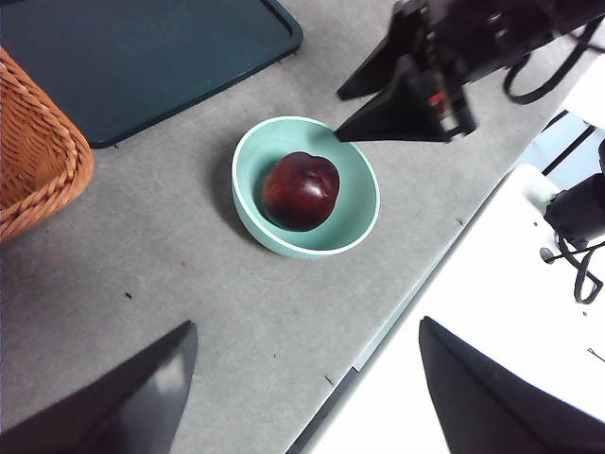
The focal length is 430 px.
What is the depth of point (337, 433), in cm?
31.5
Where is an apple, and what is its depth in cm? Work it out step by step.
Location: (301, 184)
Opposite edges: (289, 229), (310, 155)
Size in pixels = √((310 - 289)² + (229 - 155)²) = 77 px
Actual size ≈ 6.1 cm
Distance from the camera = focal length · actual size / size in pixels = 430 · 6.1 / 77 = 34.1 cm
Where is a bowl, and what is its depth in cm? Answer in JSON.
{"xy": [280, 136], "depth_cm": 36.2}
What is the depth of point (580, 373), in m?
0.42
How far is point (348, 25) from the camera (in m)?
0.51
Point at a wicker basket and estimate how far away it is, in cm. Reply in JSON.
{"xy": [47, 163], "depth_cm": 27.6}
